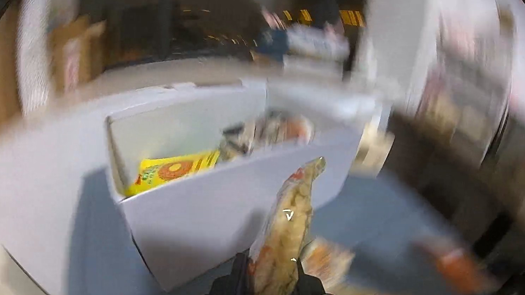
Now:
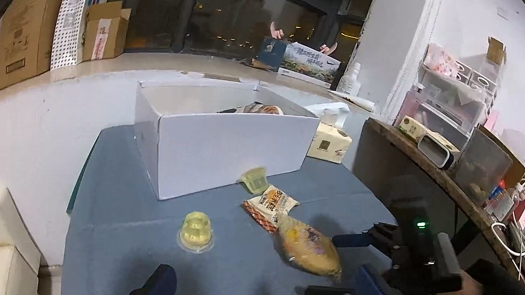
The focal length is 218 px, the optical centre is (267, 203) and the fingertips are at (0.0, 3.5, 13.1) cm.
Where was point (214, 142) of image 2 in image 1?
[216, 204]
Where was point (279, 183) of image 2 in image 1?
[322, 224]
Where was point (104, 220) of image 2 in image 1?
out of view
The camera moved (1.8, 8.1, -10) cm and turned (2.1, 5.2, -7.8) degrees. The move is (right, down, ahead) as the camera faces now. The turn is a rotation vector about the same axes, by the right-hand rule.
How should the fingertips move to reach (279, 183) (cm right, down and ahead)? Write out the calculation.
Match in image 1: (322, 224)
Lens distortion: small
Corrected for the turn = (322, 224) rotated by (-2.1, -5.2, 7.8) degrees = (298, 237)
Disparity in y = 237 - 183 = 54 px
Pixels from centre = 237 - 203 = 34 px
Depth = (focal length * move down - pixels from centre * move ahead) / disparity = (218 * 8.1 - 34 * (-10)) / 54 = (1765.8 - (-340)) / 54 = 2105.8 / 54 = 39.0 cm
Right of the camera = (x - centre x) * depth / focal length = (279 - 267) * 39.0 / 218 = 2.1 cm
Down from the camera = (y - centre y) * depth / focal length = (183 - 203) * 39.0 / 218 = -3.6 cm
From the fingertips = (right, down, depth) - fingertips = (2.1, -3.6, 39.0) - (0.0, 3.5, 13.1) = (2.1, -7.1, 25.9) cm
Between the fingers? no
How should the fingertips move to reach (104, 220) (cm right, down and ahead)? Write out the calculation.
Match in image 1: out of view, so can't triangulate
Depth: about 21.4 cm
Right of the camera: about -20.2 cm
Down from the camera: about 2.1 cm
From the fingertips = (right, down, depth) - fingertips = (-20.2, 2.1, 21.4) - (0.0, 3.5, 13.1) = (-20.2, -1.4, 8.3) cm
Between the fingers? no
